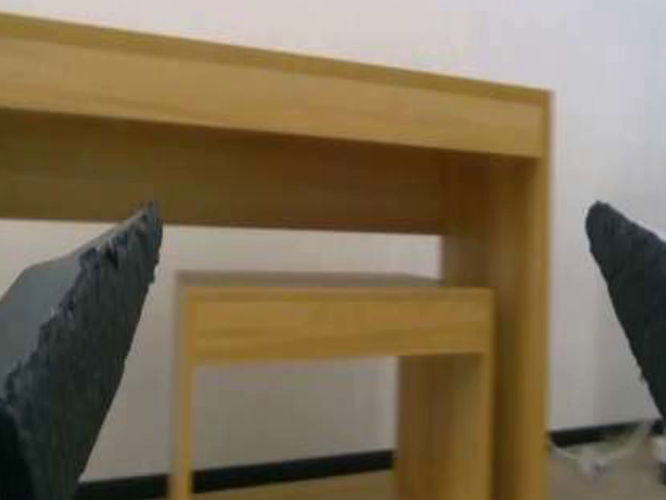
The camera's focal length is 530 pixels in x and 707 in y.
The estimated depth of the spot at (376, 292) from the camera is 86 cm.
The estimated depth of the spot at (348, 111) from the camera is 83 cm.
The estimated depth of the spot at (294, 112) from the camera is 80 cm.
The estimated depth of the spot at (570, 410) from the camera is 167 cm.
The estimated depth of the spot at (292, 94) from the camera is 80 cm.
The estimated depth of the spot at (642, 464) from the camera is 151 cm.
